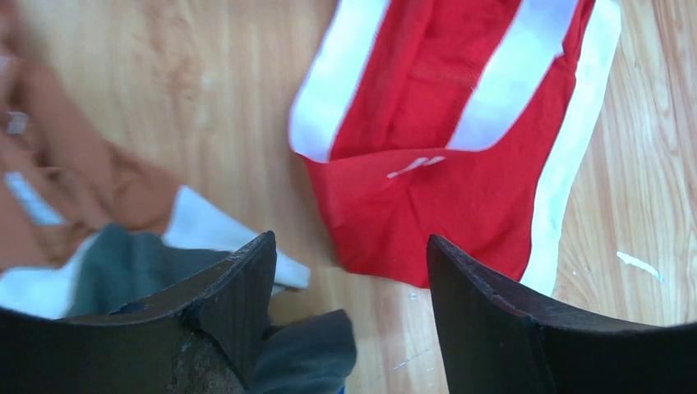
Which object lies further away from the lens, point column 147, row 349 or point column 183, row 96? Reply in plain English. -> Of the two, point column 147, row 349 and point column 183, row 96, the farther is point column 183, row 96.
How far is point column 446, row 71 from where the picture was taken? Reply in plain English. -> The distance from the camera to point column 446, row 71 is 7.1 in.
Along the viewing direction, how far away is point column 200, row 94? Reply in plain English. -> The distance from the camera to point column 200, row 94 comes out to 7.5 in.
